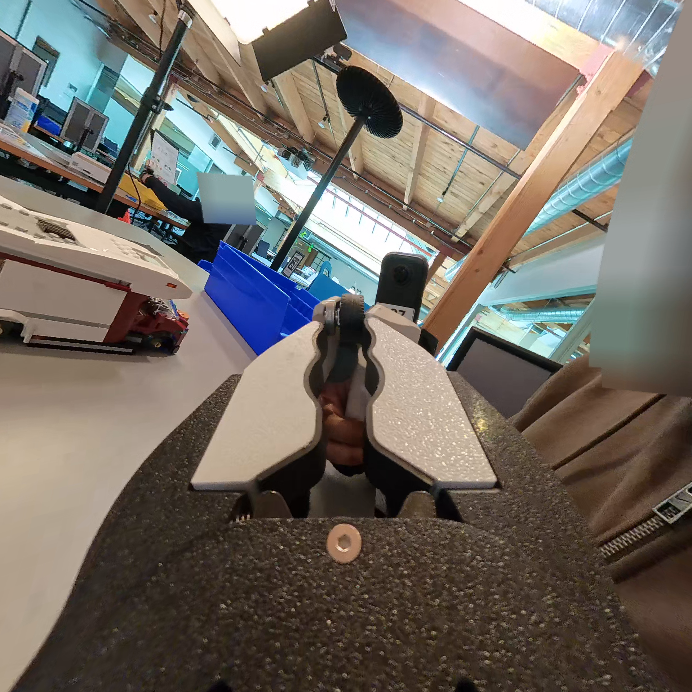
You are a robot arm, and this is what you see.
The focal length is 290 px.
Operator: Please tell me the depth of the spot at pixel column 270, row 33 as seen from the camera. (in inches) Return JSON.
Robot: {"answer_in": 26.0}
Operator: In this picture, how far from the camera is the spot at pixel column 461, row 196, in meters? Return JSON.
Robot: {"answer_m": 4.893}
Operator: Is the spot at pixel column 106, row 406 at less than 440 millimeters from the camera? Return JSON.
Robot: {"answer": true}
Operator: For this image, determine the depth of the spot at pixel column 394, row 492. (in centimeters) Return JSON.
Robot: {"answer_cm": 7.2}
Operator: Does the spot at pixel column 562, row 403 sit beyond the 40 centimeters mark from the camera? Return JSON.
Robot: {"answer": false}
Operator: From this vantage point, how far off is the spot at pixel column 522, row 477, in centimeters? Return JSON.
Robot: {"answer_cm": 6.4}
